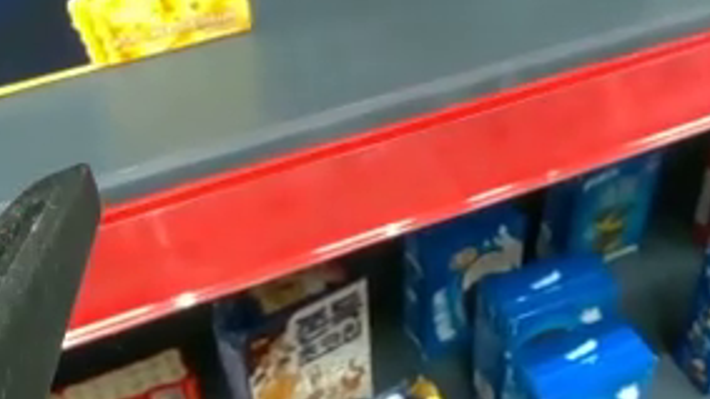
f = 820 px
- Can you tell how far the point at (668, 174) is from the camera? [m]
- 0.855 metres
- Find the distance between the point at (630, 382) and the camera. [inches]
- 22.0 inches
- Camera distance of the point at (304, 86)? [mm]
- 292 millimetres
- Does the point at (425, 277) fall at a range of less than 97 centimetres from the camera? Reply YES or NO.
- YES
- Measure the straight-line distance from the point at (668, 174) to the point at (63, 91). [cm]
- 70.2 centimetres
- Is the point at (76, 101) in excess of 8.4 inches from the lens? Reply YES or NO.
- YES
